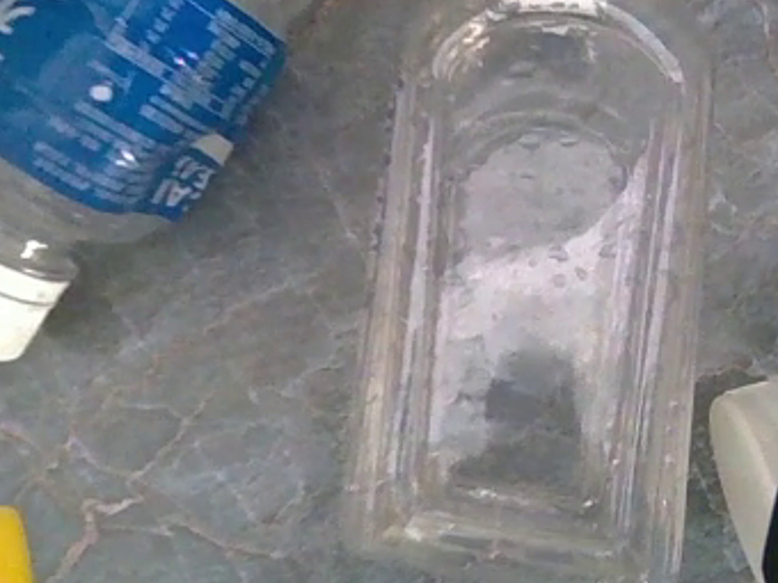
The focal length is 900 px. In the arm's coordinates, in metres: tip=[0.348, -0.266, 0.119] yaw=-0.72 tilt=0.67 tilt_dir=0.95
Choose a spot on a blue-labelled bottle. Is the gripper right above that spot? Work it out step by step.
Blue-labelled bottle: pixel (106, 56)
Spot straight below the gripper: (426, 480)
Error right in the picture ≈ -0.055 m
Error up in the picture ≈ 0.074 m
Picture right, in the arm's axes = (cos(yaw), sin(yaw)) = (cos(-0.72), sin(-0.72)) = (0.752, -0.659)
Picture up, in the arm's axes = (-sin(yaw), cos(yaw)) = (0.659, 0.752)
Move = error right * picture right + error up * picture up = -0.055 * (0.752, -0.659) + 0.074 * (0.659, 0.752) = (0.007, 0.092) m
Goal = tip + move = (0.348, -0.266) + (0.007, 0.092) = (0.355, -0.174) m
Distance to move = sqrt(0.007^2 + 0.092^2) = 0.092 m
Lined up (within 0.02 m)? 0.092 >= 0.02, so no
